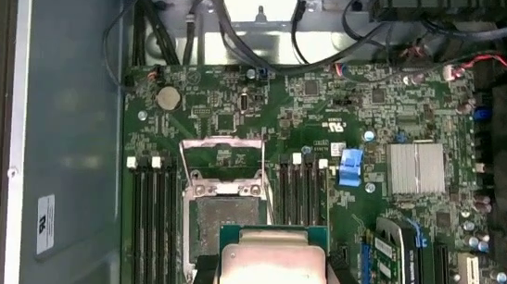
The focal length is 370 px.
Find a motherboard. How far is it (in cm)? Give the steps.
Position in the image: (342, 150)
Endpoints: (123, 180), (482, 195)
Span in the image = sqrt((482 - 123)^2 + (195 - 180)^2) = 359 px
Actual span ≈ 30.4 cm
Distance = focal length * actual span / span in the image = 370 * 30.4 / 359 = 31.3 cm
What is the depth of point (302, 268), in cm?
14.5
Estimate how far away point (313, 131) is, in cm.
31.6
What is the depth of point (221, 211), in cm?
30.8
